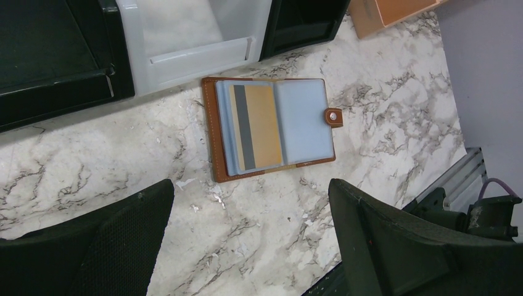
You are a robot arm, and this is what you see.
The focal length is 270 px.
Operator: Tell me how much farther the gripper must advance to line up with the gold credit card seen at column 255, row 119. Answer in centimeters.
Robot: 12 cm
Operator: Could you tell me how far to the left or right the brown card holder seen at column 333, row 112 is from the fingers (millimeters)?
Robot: Right: 91 mm
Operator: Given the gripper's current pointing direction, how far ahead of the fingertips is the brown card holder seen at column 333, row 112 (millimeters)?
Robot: 157 mm
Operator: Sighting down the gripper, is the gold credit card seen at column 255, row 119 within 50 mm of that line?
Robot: No
